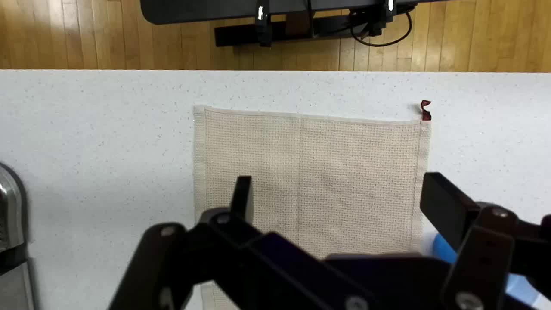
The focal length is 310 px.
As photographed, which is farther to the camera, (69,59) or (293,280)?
(69,59)

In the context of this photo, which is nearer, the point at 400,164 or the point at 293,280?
the point at 293,280

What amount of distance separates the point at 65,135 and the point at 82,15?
106.1 centimetres

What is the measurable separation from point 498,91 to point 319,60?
897 millimetres

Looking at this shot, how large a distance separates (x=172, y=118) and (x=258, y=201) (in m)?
0.18

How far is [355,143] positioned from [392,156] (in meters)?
0.06

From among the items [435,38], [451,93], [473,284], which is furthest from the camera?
[435,38]

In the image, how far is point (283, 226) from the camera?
49.0 centimetres

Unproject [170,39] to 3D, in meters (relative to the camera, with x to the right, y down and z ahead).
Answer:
(-0.439, -0.457, 1.281)

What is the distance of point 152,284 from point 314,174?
1.322 feet

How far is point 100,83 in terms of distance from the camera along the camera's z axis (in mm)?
458

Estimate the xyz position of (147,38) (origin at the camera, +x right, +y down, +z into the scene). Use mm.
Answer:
(-532, -458, 1281)

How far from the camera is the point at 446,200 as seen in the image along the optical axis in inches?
5.33

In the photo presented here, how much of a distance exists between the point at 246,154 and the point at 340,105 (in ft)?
0.51

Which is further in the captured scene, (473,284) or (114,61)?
(114,61)

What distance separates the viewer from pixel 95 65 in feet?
4.28

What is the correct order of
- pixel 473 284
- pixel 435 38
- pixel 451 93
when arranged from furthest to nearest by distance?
pixel 435 38 → pixel 451 93 → pixel 473 284

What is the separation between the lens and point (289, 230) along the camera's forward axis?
19.35 inches

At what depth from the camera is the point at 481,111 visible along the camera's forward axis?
460 mm

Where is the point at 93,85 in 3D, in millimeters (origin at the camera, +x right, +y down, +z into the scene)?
(-269, -97, 458)

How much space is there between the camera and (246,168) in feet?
1.56

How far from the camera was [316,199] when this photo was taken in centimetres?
48.2

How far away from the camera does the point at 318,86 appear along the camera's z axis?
1.498 ft
